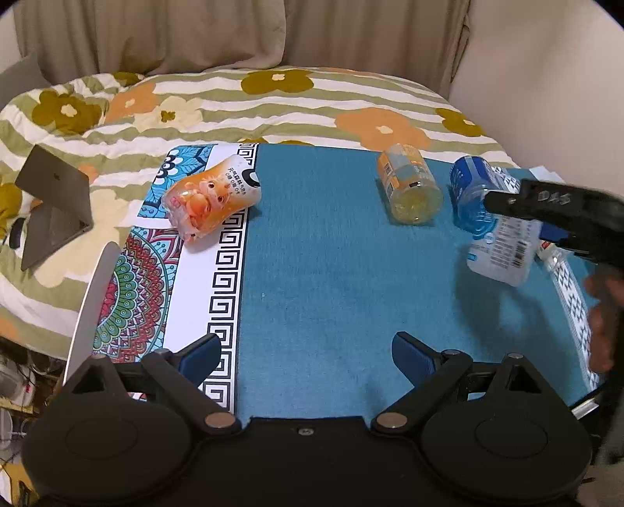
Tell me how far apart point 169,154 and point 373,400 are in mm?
387

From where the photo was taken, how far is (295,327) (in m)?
0.236

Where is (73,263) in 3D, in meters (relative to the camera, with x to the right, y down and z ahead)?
(-0.475, -0.015, 0.453)

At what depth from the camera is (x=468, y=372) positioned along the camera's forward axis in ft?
0.276

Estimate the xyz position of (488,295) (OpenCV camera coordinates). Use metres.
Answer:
(0.196, 0.026, 0.267)

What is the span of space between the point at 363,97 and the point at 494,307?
2.937 ft

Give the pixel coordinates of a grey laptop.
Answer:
(54, 203)

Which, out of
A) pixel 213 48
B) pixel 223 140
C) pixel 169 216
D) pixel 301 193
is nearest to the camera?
pixel 169 216

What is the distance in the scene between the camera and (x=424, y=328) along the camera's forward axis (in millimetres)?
243

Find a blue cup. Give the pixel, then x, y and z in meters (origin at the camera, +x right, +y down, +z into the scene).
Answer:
(469,187), at (0.188, -0.095, 0.286)

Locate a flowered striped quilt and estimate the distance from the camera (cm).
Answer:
[273,105], 80.0 cm

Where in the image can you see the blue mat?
[331, 273]

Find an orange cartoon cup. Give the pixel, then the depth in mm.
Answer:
(212, 195), 243 mm

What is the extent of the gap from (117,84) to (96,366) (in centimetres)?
145.4

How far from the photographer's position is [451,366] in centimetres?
8.6

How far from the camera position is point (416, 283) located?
26.8 centimetres

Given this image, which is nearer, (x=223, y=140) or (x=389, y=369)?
(x=389, y=369)

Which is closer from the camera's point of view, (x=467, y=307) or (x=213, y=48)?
(x=467, y=307)

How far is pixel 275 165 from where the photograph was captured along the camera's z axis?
13.80 inches

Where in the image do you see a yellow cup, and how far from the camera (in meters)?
[411,183], 0.268 meters

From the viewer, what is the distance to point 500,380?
73 mm

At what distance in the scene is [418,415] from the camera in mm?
62

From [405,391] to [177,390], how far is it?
192 mm
